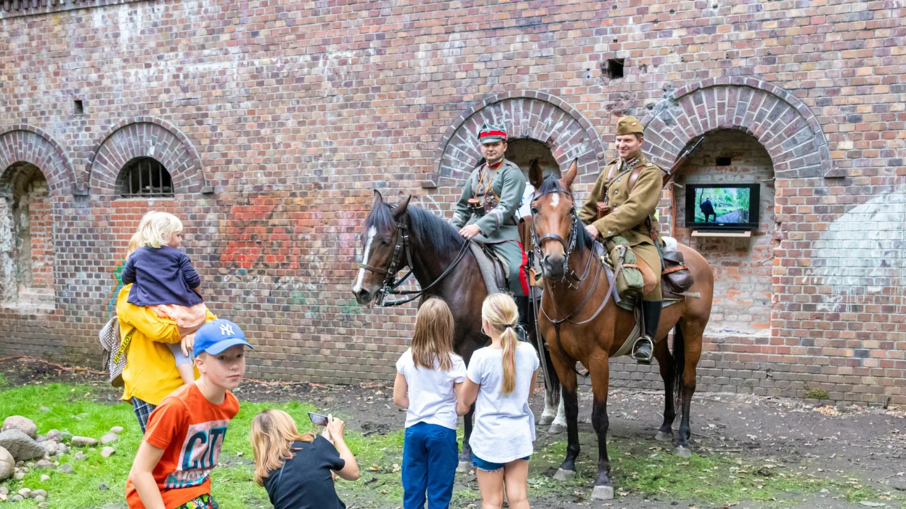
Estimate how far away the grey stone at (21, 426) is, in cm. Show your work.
Edges: (3, 421), (37, 429)
True size ~ 30.1 cm
Size in pixels = sqrt((37 - 3)**2 + (429 - 421)**2) = 35 px
Focal length ~ 720 px
Distance from the camera = focal length * true size / size in pixels = 720 * 30.1 / 35 = 619.2 cm
